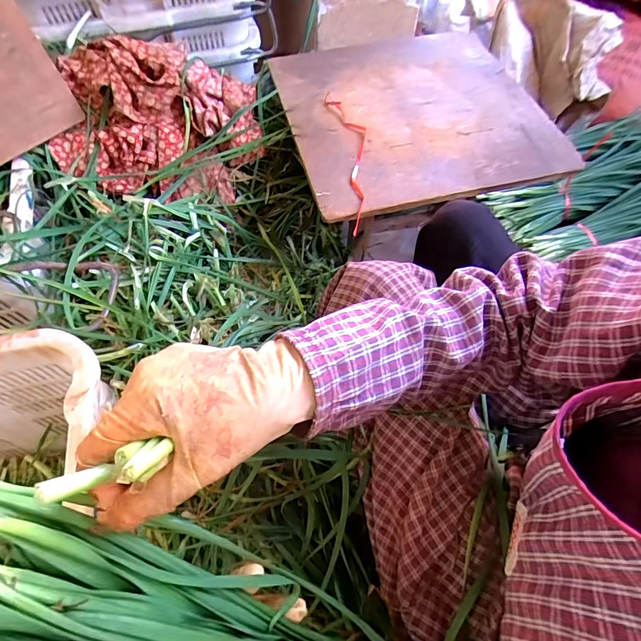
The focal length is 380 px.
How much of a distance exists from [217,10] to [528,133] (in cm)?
63.0

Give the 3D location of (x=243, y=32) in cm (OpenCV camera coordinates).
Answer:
(-16.0, -60.1, 79.6)

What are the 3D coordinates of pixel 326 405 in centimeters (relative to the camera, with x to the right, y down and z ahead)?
(0.4, 5.0, 22.6)

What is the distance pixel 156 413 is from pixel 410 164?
21.25 inches

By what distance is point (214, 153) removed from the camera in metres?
0.660

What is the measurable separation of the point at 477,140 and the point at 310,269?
356 millimetres

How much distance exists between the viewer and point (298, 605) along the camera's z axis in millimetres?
243

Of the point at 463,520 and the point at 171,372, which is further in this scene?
the point at 463,520

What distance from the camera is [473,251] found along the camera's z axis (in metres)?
0.449

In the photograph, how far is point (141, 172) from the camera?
656 mm

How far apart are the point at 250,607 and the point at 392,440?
20.1cm

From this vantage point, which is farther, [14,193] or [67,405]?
[14,193]

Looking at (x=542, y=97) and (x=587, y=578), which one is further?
(x=542, y=97)

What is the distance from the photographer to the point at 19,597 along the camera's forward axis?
162 millimetres

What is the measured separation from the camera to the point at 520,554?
0.791 feet

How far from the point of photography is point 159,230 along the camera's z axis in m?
0.614

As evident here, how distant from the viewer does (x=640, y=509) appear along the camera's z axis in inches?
7.14

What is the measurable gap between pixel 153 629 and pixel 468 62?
91.1cm

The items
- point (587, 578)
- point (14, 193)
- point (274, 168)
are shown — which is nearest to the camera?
point (587, 578)

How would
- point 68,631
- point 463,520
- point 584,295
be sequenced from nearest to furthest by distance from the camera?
point 68,631, point 584,295, point 463,520

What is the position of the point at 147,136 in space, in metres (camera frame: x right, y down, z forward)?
(-0.289, -0.307, 0.639)

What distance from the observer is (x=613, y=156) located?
762mm

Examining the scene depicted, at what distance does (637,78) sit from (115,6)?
4.123 feet
